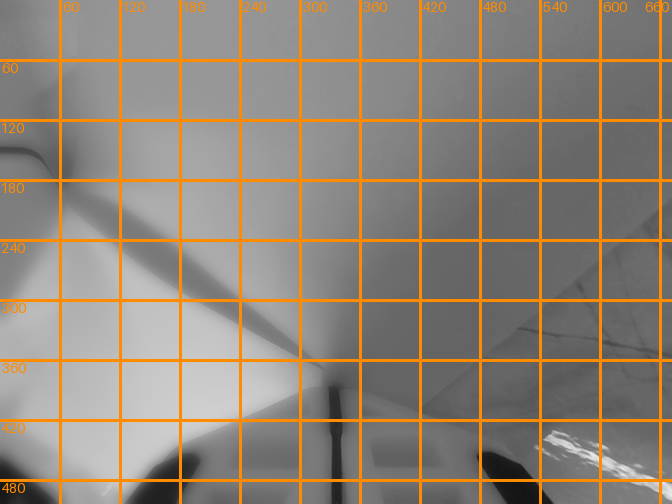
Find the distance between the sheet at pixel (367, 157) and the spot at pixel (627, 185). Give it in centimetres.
3.3
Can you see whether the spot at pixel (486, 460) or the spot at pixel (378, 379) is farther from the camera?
spot at pixel (378, 379)
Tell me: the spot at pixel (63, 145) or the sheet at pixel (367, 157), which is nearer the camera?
sheet at pixel (367, 157)
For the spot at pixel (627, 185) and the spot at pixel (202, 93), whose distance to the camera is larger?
spot at pixel (202, 93)
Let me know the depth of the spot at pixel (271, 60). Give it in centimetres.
6.2
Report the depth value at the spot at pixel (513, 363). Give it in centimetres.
6.7
